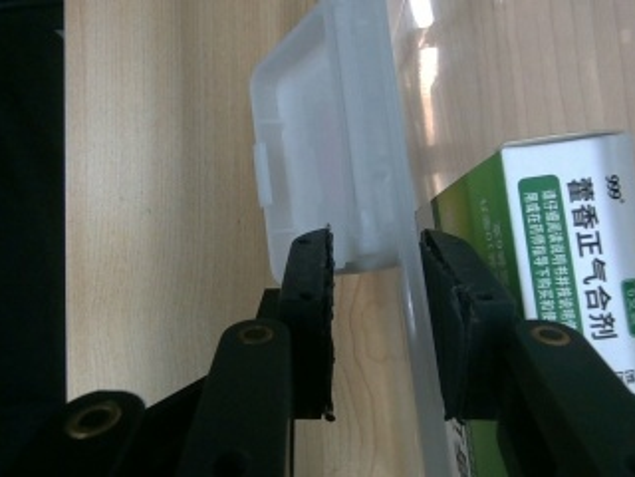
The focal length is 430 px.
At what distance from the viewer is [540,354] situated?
6.2cm

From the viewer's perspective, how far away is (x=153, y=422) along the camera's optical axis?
0.063m

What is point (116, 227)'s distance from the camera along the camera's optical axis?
0.191 metres

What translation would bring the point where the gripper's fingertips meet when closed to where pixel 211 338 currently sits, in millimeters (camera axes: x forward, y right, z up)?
(73, -59, -36)

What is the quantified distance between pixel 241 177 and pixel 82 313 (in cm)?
8.9

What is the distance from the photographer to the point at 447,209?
11.5 cm

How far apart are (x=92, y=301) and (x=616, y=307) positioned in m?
0.189

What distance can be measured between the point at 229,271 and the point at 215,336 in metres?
0.028

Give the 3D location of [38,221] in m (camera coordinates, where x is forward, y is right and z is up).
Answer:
(0.243, -0.153, 0.009)

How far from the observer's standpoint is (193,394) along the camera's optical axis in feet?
0.227

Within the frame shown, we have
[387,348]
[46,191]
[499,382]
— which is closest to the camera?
[499,382]

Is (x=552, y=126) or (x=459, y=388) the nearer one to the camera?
(x=459, y=388)

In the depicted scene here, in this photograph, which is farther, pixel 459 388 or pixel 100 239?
pixel 100 239

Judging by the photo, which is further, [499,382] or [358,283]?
[358,283]

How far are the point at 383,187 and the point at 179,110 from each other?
0.483 ft

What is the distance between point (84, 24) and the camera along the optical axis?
0.655 feet

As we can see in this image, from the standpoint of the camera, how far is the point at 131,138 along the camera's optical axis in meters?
0.194

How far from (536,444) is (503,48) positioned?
181 mm

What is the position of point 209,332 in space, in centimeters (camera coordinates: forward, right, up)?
(18.5, -4.6, -4.0)

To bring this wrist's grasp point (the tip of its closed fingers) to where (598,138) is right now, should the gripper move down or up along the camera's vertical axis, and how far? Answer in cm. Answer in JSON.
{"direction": "up", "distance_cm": 2.8}

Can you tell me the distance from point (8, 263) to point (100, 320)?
0.313ft

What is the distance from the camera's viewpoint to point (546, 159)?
89 millimetres

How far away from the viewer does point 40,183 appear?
24.6cm

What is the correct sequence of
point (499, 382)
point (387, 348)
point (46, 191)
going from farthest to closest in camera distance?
point (46, 191), point (387, 348), point (499, 382)

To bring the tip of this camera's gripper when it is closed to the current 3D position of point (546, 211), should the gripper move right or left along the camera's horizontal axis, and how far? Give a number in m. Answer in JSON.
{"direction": "right", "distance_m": 0.034}

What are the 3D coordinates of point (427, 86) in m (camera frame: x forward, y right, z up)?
(0.189, 0.049, 0.067)

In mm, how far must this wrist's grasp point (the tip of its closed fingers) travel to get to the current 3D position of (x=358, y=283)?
72
